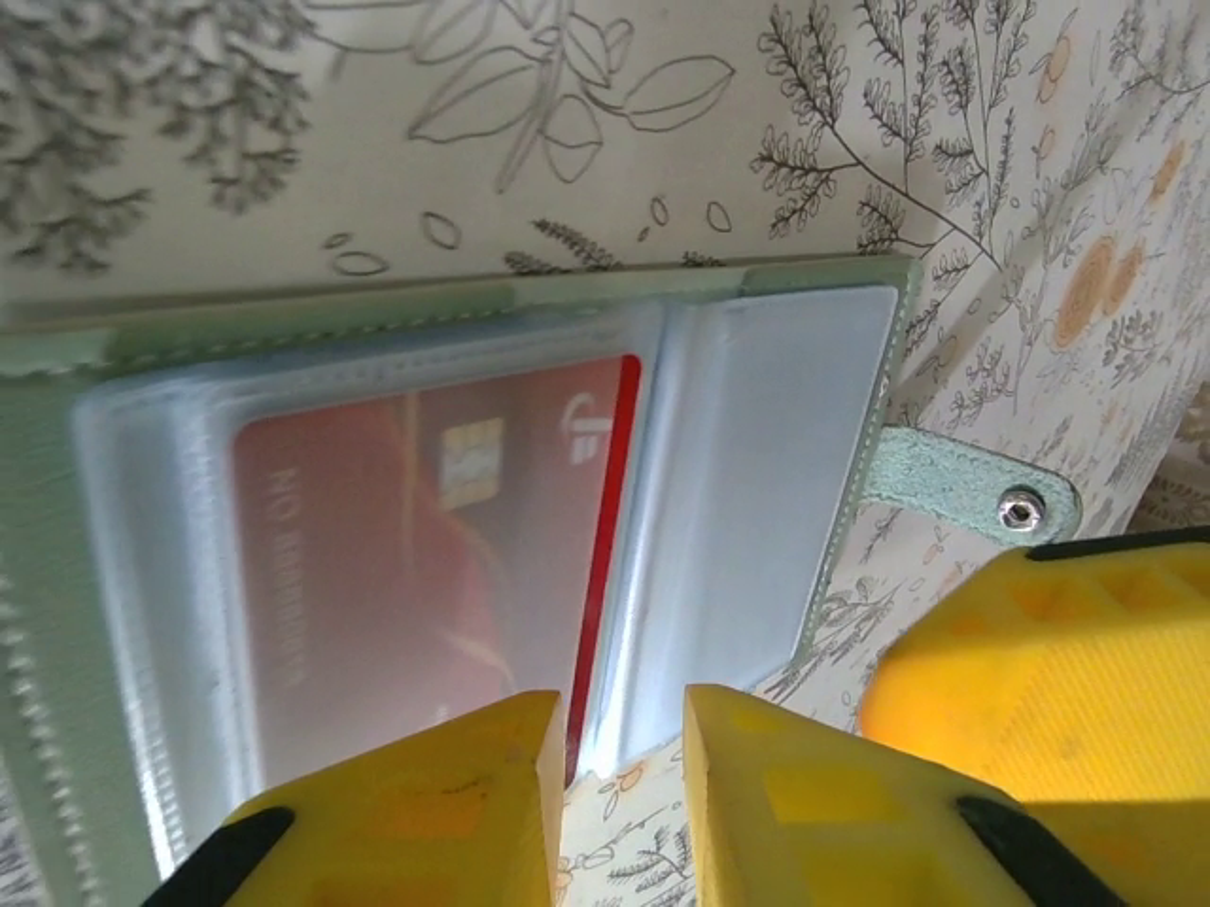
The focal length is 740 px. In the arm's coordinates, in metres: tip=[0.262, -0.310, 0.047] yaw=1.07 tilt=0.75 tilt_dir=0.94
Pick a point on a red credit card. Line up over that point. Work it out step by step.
Red credit card: pixel (426, 530)
Going straight down, the gripper lands at: (521, 634)
Gap right in the picture ~ -0.012 m
Gap up in the picture ~ 0.026 m
Picture right, in the arm's axes = (cos(yaw), sin(yaw)) = (cos(1.07), sin(1.07)) = (0.480, 0.877)
Picture up, in the arm's axes = (-sin(yaw), cos(yaw)) = (-0.877, 0.480)
Move = gap right * picture right + gap up * picture up = -0.012 * (0.480, 0.877) + 0.026 * (-0.877, 0.480) = (-0.029, 0.002) m
Target = tip + move = (0.262, -0.310) + (-0.029, 0.002) = (0.233, -0.308) m
Length of the move = sqrt((-0.029)**2 + 0.002**2) = 0.029 m
Already lined up (within 0.02 m)? 0.029 >= 0.02, so no
